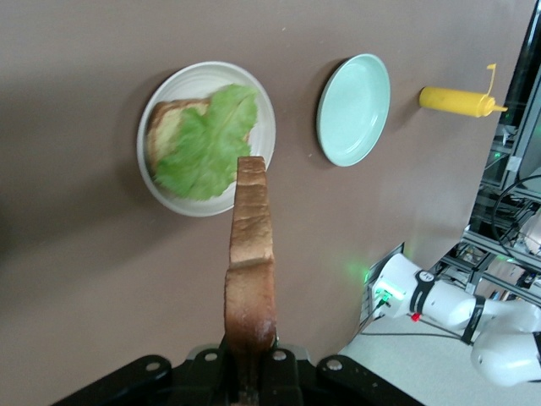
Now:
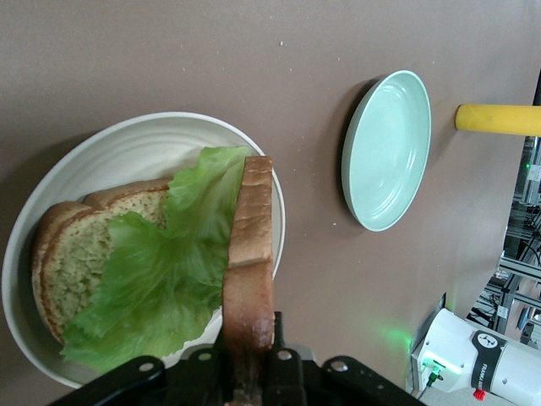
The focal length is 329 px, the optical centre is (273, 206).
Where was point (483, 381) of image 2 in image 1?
[417, 305]
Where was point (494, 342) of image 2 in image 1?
[430, 278]
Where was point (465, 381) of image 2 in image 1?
[405, 306]
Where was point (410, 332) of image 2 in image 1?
[367, 264]
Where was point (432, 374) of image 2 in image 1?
[381, 300]
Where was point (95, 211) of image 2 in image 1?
[178, 107]
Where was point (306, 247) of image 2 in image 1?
[288, 165]
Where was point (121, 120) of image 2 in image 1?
[192, 63]
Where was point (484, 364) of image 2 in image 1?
[420, 292]
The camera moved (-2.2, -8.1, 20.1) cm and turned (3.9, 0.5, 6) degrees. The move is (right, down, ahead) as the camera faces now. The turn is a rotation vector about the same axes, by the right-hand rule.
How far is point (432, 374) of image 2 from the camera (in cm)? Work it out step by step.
Same point in image 1: (381, 300)
Lens distortion: small
Corrected for the turn = (381, 300) rotated by (-3.9, -0.5, -6) degrees = (391, 312)
Disparity in y = 312 − 374 = -62 px
Pixels from centre = 312 − 206 = 106 px
Depth = (focal length × move down − pixels from centre × move ahead) / disparity = (329 × (-8.1) − 106 × 20.1) / (-62) = (-2664.9 − 2130.6) / (-62) = -4795.5 / (-62) = 77.3 cm
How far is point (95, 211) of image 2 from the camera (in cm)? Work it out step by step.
Same point in image 1: (178, 107)
Lens distortion: small
Corrected for the turn = (178, 107) rotated by (-3.9, -0.5, -6) degrees = (168, 141)
Disparity in x = 168 − 95 = 73 px
Pixels from centre = 168 − 273 = -105 px
Depth = (focal length × move right − pixels from centre × move ahead) / disparity = (329 × (-2.2) − (-105) × 20.1) / 73 = (-723.8 − (-2110.5)) / 73 = 1386.7 / 73 = 19.0 cm
